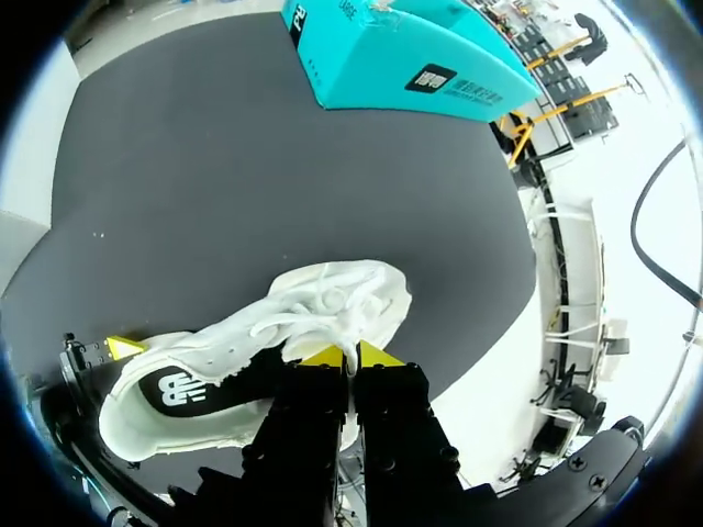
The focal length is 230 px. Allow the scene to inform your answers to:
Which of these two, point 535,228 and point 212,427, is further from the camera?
point 535,228

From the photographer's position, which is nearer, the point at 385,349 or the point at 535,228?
the point at 385,349

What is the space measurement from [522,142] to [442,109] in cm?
195.3

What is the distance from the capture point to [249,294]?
19.9 centimetres

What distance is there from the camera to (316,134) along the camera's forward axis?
0.24 metres

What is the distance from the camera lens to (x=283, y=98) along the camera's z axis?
0.729 ft

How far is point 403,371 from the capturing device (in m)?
0.08

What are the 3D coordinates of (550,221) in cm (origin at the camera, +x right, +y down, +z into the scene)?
(245.7, -46.8, 209.3)

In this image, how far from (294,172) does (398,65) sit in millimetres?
166

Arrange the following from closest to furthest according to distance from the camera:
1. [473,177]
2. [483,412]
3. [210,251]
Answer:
[210,251]
[473,177]
[483,412]

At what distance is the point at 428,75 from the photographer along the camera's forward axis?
0.674 feet

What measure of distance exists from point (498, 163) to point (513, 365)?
81.29 inches

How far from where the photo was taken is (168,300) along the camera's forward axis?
0.17m

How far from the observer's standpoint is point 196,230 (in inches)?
7.19

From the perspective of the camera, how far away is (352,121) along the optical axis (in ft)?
0.83

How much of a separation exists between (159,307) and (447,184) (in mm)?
384

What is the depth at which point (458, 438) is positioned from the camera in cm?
131.7

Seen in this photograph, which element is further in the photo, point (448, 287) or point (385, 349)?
point (448, 287)

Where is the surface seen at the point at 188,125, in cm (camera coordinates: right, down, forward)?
(-18.3, -14.8, 17.8)

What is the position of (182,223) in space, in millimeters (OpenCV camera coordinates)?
(-162, -34, 177)

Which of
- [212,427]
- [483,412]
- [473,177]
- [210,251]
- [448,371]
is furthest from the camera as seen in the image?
[483,412]

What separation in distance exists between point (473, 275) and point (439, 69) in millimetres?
287

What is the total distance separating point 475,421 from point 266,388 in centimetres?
205.8
